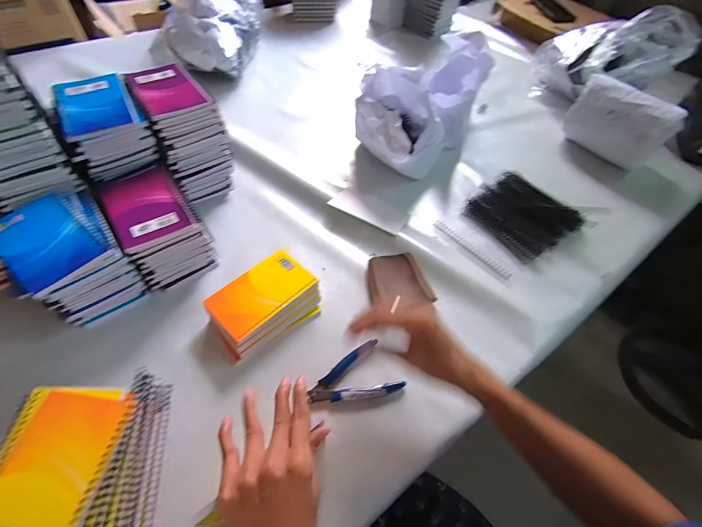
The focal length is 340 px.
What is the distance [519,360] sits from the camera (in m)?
0.462

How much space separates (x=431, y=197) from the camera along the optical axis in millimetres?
664

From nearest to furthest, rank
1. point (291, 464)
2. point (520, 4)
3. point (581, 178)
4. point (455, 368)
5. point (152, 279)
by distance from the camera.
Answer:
point (291, 464) < point (455, 368) < point (152, 279) < point (581, 178) < point (520, 4)

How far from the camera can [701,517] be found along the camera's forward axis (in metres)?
1.083

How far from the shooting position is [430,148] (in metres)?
0.621

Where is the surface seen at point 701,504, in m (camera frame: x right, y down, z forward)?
(1.122, 0.771, 1.102)

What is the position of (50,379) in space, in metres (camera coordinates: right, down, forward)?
(-0.375, 0.145, 0.431)

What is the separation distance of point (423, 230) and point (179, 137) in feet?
1.309

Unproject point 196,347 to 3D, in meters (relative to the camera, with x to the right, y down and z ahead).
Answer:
(-0.199, 0.108, 0.444)

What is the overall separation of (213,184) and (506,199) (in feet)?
1.686

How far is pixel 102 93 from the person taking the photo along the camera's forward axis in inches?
18.97

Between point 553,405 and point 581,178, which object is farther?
point 553,405

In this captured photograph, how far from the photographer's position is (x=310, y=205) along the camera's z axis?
609 millimetres

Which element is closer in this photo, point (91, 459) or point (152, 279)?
point (91, 459)

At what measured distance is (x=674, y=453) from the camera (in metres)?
1.189

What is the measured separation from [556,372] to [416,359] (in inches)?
47.56

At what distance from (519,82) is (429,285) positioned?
85.0cm

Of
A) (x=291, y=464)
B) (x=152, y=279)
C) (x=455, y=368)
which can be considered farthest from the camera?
(x=152, y=279)

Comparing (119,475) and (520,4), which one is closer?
(119,475)

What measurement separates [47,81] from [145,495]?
95.6 cm

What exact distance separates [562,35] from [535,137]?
33.5cm

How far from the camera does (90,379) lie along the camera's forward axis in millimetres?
444

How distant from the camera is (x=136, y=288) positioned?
460mm
